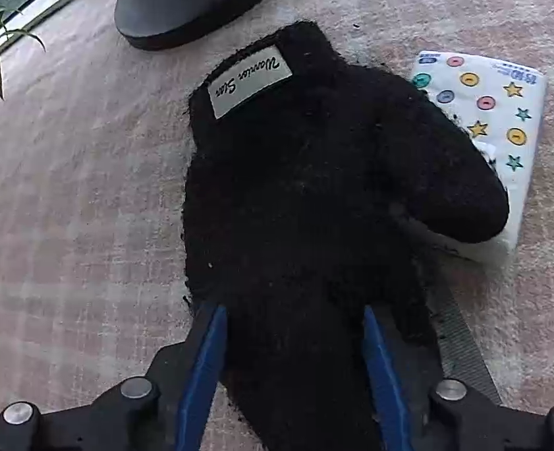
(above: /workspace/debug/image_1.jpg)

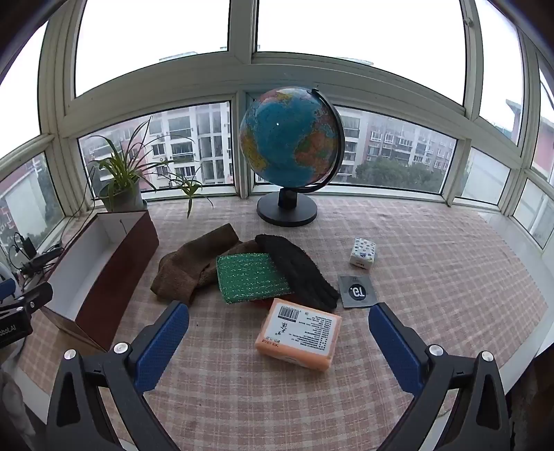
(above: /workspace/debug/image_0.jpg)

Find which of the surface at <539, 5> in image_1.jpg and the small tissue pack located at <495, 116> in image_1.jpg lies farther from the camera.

the surface at <539, 5> in image_1.jpg

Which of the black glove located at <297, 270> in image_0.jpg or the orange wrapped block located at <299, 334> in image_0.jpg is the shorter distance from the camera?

the orange wrapped block

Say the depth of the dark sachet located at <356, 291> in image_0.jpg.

388 mm

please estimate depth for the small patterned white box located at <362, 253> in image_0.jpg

442 mm

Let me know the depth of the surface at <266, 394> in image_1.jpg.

117 mm

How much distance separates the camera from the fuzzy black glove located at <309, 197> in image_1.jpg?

137 mm

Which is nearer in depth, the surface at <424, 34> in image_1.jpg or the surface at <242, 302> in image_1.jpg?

the surface at <242, 302> in image_1.jpg

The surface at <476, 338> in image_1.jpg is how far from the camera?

129 mm

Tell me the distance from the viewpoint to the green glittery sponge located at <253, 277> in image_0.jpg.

334 mm

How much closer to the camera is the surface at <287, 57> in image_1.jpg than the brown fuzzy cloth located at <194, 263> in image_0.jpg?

223 mm

